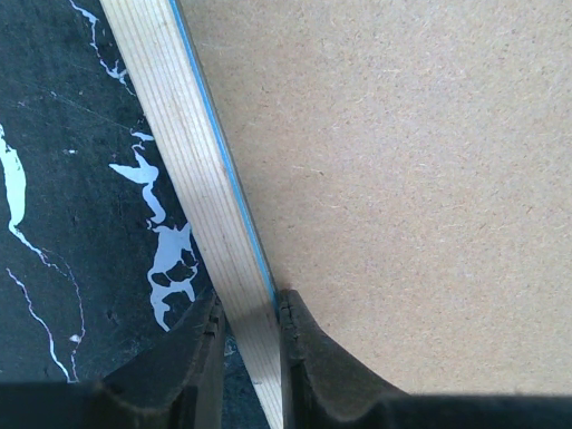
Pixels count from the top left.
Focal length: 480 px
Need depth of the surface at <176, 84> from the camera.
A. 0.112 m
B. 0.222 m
A
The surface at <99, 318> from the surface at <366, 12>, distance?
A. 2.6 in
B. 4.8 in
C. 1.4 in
B
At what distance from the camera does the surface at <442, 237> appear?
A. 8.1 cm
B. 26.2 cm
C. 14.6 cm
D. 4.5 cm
C
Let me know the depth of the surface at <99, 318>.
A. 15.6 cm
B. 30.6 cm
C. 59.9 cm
A
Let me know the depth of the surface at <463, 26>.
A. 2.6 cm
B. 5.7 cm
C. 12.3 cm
C
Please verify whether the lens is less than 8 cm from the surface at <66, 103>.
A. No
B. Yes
A
